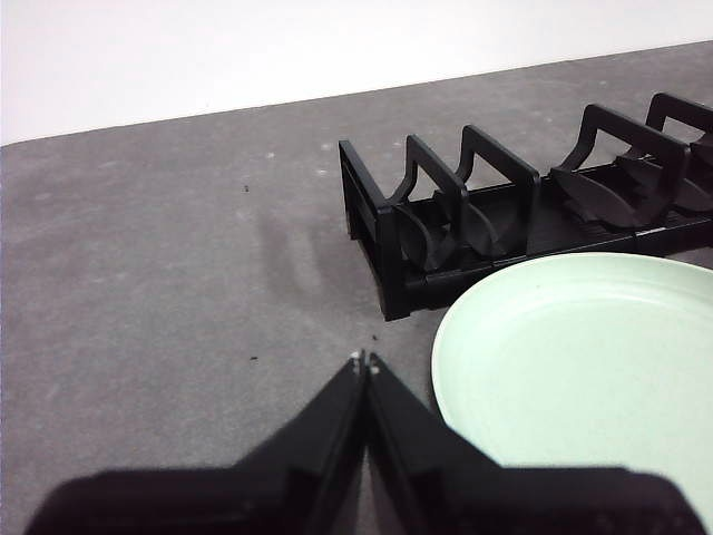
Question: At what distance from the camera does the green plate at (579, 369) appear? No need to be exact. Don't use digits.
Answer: Twenty-seven centimetres.

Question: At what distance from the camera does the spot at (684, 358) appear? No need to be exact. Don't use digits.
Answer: Twenty-seven centimetres.

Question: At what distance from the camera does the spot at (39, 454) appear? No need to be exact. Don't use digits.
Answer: Twenty-five centimetres.

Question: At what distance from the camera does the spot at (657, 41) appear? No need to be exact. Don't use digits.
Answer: Eighty-two centimetres.

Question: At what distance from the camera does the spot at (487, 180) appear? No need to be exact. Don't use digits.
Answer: Forty-eight centimetres.

